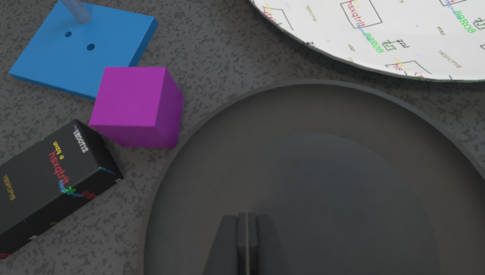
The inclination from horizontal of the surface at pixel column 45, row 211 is 90°.
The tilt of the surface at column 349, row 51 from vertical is 66°.
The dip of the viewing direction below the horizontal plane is 68°.
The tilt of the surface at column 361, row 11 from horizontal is 0°.
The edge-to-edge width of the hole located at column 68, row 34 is 0.5 cm.
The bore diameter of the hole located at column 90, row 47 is 0.6 cm.
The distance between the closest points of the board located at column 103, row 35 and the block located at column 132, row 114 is 1.0 cm.
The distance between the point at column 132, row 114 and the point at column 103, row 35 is 9.6 cm.
